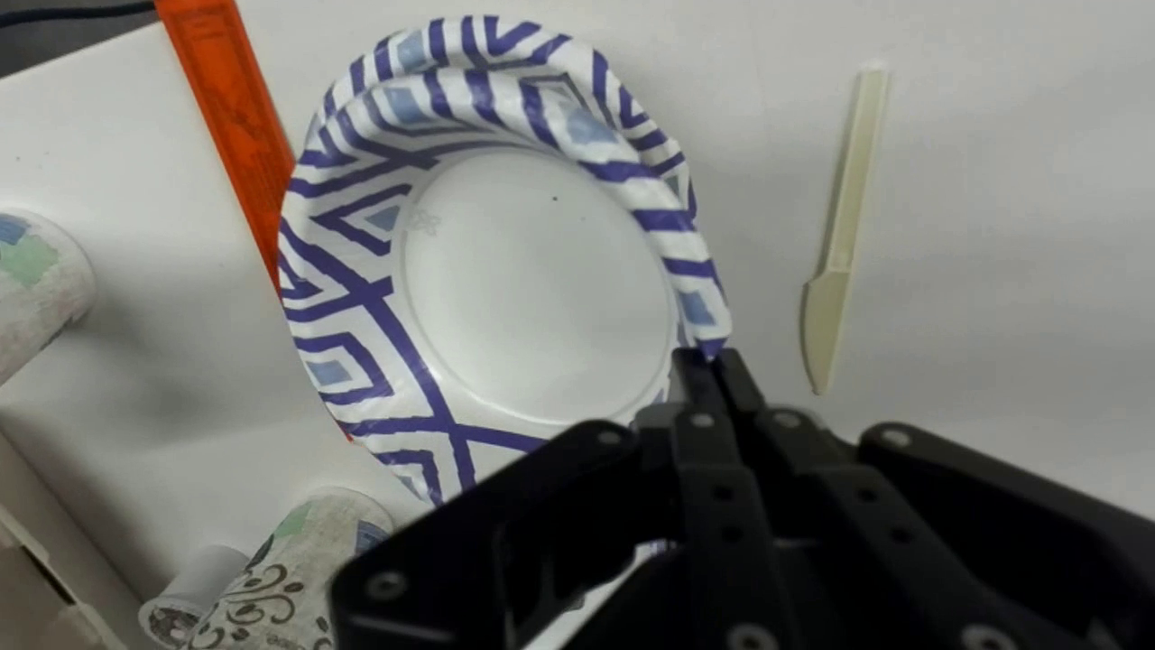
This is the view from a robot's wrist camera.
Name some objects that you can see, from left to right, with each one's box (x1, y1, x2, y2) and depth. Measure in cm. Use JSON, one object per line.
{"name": "patterned paper cup", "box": [0, 209, 96, 385], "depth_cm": 29.4}
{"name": "orange ruler", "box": [155, 0, 294, 287], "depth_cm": 25.8}
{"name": "patterned paper cup", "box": [184, 488, 393, 650], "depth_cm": 31.5}
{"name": "beige plastic knife", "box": [802, 67, 889, 395], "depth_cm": 29.7}

